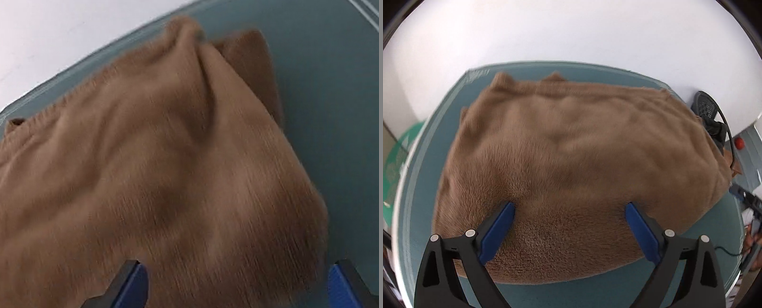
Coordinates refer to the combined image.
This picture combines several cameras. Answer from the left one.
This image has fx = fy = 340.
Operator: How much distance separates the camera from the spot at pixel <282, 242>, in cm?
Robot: 14.4 cm.
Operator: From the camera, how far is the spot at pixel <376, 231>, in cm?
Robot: 16.7 cm.
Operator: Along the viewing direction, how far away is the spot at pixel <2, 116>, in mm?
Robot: 720 mm.
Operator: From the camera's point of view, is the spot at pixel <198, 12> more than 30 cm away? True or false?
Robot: True.
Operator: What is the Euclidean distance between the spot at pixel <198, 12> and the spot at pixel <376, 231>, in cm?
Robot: 44.1 cm.
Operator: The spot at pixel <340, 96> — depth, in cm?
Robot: 25.4 cm.
